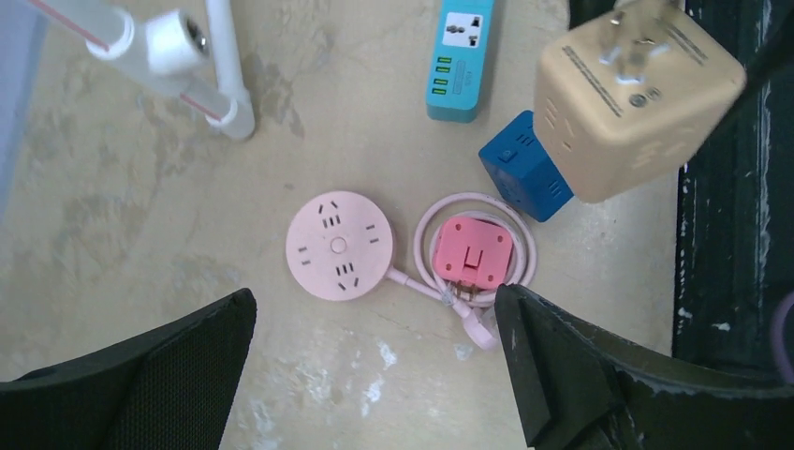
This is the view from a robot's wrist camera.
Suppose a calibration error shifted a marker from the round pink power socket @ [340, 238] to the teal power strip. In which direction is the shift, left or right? right
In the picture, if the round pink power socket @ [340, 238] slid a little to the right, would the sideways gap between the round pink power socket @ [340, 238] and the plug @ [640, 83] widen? no
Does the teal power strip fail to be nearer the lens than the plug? yes
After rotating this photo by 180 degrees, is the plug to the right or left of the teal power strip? left
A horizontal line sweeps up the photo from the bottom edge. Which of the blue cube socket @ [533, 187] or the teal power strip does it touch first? the blue cube socket
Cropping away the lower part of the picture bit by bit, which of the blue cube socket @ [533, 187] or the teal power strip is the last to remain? the teal power strip
